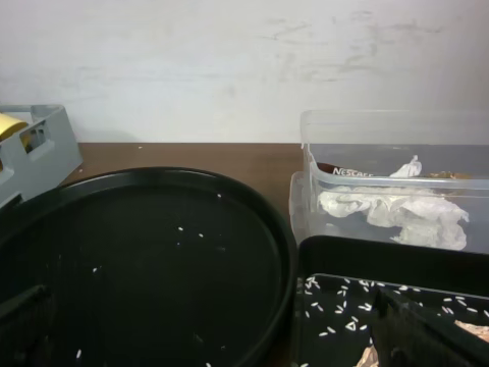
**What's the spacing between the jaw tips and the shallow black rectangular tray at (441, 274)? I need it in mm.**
289 millimeters.

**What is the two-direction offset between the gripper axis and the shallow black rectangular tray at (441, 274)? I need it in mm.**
204 millimeters to the right, 125 millimeters down.

